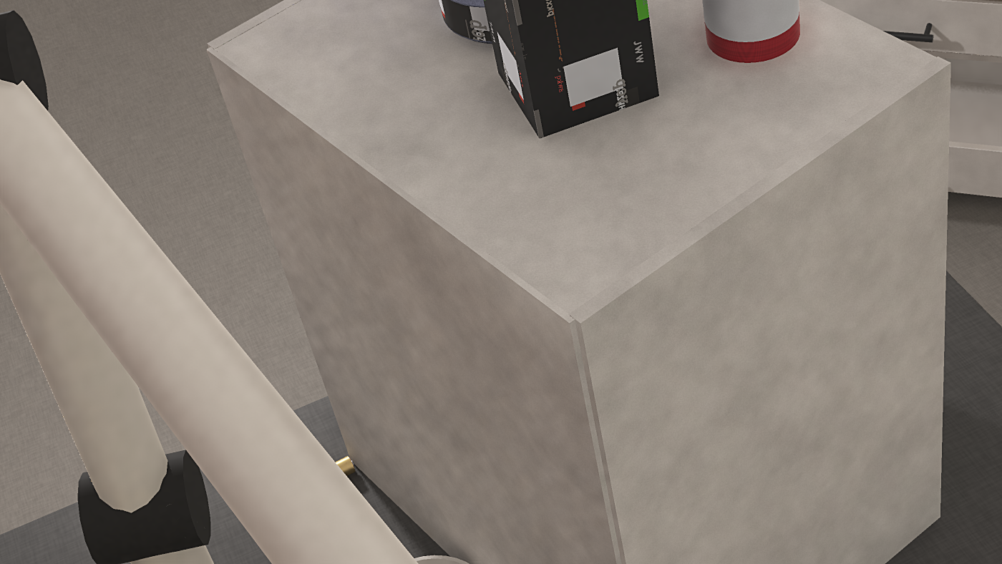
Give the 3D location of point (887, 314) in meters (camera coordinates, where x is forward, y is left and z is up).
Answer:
(1.033, -0.239, -0.020)

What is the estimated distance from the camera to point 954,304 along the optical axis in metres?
1.372

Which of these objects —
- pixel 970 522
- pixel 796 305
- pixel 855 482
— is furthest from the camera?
pixel 970 522

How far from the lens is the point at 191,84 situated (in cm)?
321.5

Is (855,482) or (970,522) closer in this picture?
(855,482)

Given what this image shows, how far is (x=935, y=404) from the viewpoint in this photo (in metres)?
1.132

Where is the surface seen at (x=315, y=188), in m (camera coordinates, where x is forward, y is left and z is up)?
(1.051, 0.116, 0.059)

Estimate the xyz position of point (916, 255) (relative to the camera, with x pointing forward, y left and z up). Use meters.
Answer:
(1.020, -0.254, 0.016)

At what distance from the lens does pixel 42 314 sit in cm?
98.5

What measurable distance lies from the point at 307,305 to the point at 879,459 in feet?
1.369

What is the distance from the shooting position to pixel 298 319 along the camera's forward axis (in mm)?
2688

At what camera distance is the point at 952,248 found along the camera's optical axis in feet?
8.398

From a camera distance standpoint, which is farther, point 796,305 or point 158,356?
point 796,305

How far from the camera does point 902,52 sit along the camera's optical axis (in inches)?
37.64

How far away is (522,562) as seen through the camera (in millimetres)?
1131

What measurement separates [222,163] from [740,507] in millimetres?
2120

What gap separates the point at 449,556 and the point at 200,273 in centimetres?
166.2

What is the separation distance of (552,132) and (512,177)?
0.041 metres

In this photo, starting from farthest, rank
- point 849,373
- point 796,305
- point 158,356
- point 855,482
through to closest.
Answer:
point 855,482 → point 849,373 → point 796,305 → point 158,356

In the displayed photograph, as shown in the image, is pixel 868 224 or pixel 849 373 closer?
pixel 868 224

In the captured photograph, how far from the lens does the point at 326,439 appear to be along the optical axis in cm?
138.0

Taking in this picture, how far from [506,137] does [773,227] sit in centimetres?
16.3

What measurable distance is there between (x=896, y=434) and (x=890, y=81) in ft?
0.924
